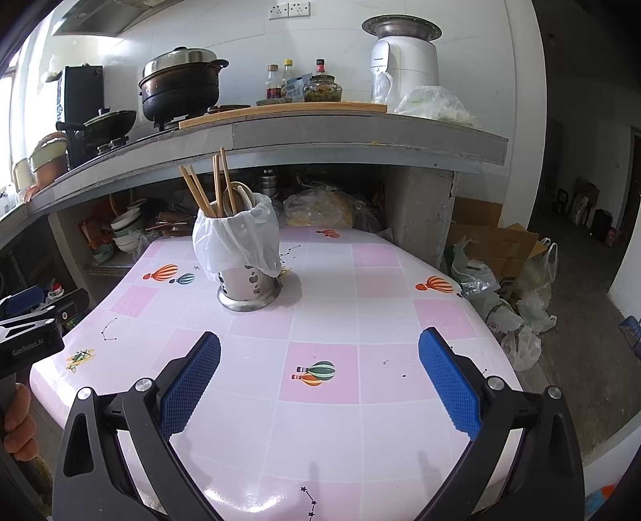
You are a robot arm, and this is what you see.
The point at (412,457) has a depth from the camera of 19.2 centimeters.
The point at (197,334) has a depth from the camera of 35.3 centimeters.
Measured from the camera, the point at (125,134) is 69.4 centimeters away.
Looking at the point at (237,128) and the point at (334,247), the camera sits closer to the point at (237,128).
The depth gap between the point at (424,274) and the farther point at (522,197) is 50.7 centimeters.
The point at (237,128) and the point at (522,197) sit about 142.0 centimeters from each other.
